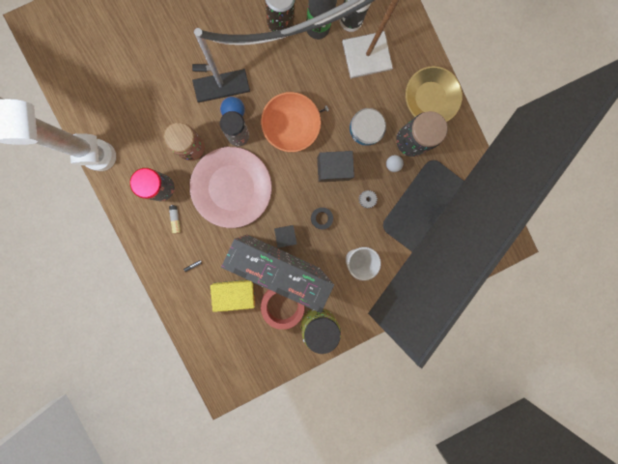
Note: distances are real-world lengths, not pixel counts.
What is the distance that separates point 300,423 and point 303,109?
1437mm

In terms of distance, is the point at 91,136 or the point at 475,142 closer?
the point at 91,136

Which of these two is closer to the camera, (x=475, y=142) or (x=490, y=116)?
(x=475, y=142)

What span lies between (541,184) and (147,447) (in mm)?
1895

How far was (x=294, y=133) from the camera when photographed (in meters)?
1.046

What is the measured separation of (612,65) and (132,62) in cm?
97.6

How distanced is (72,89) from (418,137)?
808mm

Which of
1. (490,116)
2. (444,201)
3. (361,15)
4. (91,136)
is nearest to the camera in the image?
(91,136)

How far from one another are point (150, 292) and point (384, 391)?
4.200ft

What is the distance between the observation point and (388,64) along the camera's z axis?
104.6 cm

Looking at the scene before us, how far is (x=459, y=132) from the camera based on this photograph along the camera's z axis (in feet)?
3.532

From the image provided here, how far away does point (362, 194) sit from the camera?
1.042 m

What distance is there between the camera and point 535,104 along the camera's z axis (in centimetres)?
90.2

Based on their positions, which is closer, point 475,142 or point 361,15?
point 361,15

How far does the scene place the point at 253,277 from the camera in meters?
0.762

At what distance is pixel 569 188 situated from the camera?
196.4 centimetres

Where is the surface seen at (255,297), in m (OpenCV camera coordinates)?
(-0.131, 0.159, 1.052)

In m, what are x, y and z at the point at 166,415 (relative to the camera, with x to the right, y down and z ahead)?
(-0.618, 0.794, 1.868)

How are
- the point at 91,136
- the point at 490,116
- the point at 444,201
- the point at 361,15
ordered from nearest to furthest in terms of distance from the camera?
the point at 91,136
the point at 361,15
the point at 444,201
the point at 490,116

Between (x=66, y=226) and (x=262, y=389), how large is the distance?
1.261 metres

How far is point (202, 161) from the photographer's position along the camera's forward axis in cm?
102.1

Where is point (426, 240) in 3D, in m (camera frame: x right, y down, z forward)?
(0.260, 0.018, 0.955)

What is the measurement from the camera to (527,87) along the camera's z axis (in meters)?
1.942
